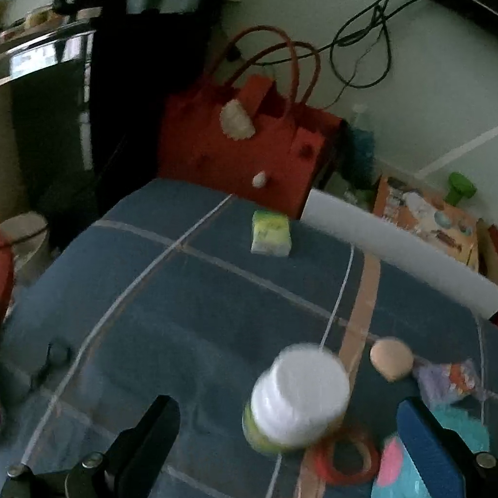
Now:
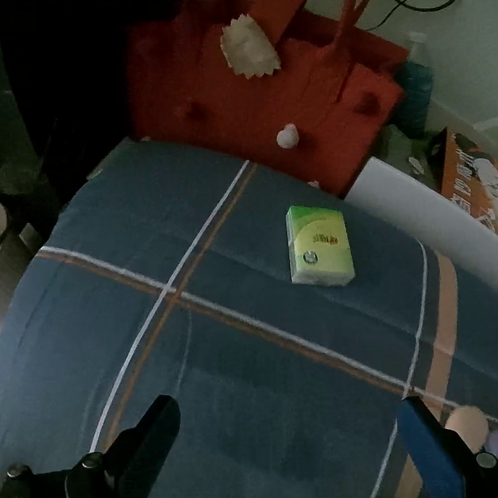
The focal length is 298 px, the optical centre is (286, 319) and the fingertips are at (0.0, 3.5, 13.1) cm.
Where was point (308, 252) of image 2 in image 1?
[262, 230]
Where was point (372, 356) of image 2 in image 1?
[306, 292]
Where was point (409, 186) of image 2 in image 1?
[344, 208]
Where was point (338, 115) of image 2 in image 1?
[289, 162]
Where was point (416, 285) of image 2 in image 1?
[344, 261]
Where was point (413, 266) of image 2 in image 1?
[342, 252]
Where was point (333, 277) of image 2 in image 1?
[278, 247]
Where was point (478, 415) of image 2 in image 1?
[403, 346]
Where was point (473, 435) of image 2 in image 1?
[397, 360]
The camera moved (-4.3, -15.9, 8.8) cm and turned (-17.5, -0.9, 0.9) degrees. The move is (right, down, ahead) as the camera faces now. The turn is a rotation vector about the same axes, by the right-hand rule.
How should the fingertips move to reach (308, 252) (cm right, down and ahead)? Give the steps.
In image 1: (262, 230)
Lens distortion: small
Corrected for the turn = (262, 230) rotated by (17.5, 0.9, -0.9) degrees = (261, 118)
Shift in y = 118 - 252 = -134 px
Pixels from centre = 118 - 319 = -201 px
Depth = (focal length × move down - pixels from centre × move ahead) / shift = (298 × (-15.9) - (-201) × 8.8) / (-134) = (-4738.2 - (-1768.8)) / (-134) = -2969.4 / (-134) = 22.2 cm
Right of the camera = (x - centre x) × depth / focal length = (308 - 286) × 22.2 / 298 = 1.6 cm
Down from the camera = (y - centre y) × depth / focal length = (252 - 319) × 22.2 / 298 = -5.0 cm
From the fingertips = (right, down, depth) - fingertips = (1.6, -5.0, 22.2) - (0.0, 3.5, 13.1) = (1.6, -8.5, 9.1) cm
Would closing now pinch that exact spot? no
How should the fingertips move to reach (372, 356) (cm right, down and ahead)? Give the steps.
In image 1: (306, 292)
Lens distortion: small
Corrected for the turn = (306, 292) rotated by (17.5, 0.9, -0.9) degrees = (311, 194)
Shift in y = 194 - 356 = -162 px
Pixels from centre = 194 - 319 = -125 px
Depth = (focal length × move down - pixels from centre × move ahead) / shift = (298 × (-15.9) - (-125) × 8.8) / (-162) = (-4738.2 - (-1100)) / (-162) = -3638.2 / (-162) = 22.5 cm
Right of the camera ≈ 6.7 cm
Down from the camera ≈ 2.9 cm
From the fingertips = (right, down, depth) - fingertips = (6.7, 2.9, 22.5) - (0.0, 3.5, 13.1) = (6.7, -0.6, 9.4) cm
Would closing now pinch that exact spot? no
